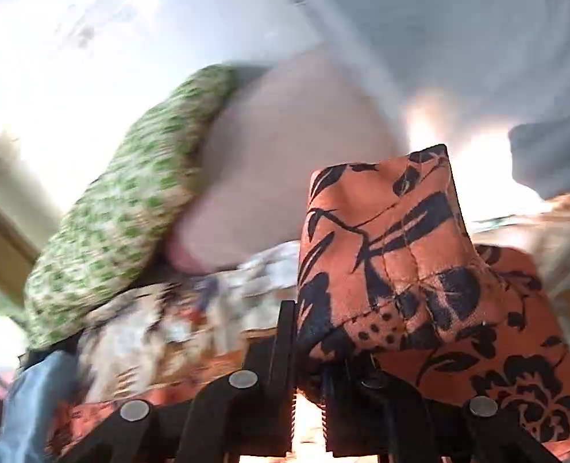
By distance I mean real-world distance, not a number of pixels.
Distance between the spot at (241, 159) and the spot at (490, 240) please
Reply in plain English. Answer: Close to 36.0 cm.
Distance between the spot at (224, 390) and the spot at (54, 27) please
Reply in plain English. Answer: Close to 95.9 cm.
Distance between the spot at (33, 330) and the spot at (181, 72) please
Reply in plain English. Answer: Close to 67.9 cm.
Along the viewing direction, how far away is the spot at (33, 330)? Reply in plain English. Answer: Close to 63.5 cm.
